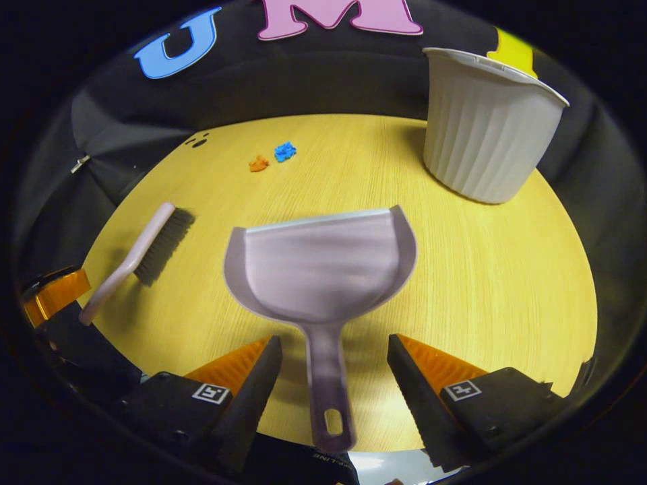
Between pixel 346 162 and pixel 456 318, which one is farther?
pixel 346 162

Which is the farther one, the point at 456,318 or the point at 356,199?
the point at 356,199

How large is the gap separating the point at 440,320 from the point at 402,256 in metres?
0.084

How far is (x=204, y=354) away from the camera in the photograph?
0.178 metres

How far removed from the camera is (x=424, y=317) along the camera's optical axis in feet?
0.585

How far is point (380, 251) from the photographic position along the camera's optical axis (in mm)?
222

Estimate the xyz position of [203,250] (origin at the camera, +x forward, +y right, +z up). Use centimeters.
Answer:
(26.3, -16.5, -1.2)

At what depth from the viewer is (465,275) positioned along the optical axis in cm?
19.5

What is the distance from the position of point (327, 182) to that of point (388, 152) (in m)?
0.144

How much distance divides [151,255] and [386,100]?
0.651m

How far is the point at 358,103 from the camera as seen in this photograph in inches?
18.26

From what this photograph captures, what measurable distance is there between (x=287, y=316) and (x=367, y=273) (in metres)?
0.093

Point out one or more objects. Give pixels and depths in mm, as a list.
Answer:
- desktop [506, 269]: 187 mm
- dustpan [318, 266]: 224 mm

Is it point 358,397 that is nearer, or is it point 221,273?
point 358,397

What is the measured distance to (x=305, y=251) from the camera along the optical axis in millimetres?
235

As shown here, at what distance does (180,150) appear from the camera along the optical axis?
1.777ft

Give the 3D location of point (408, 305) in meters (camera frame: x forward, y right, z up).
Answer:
(0.188, 0.082, -0.069)

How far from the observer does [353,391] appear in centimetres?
14.5
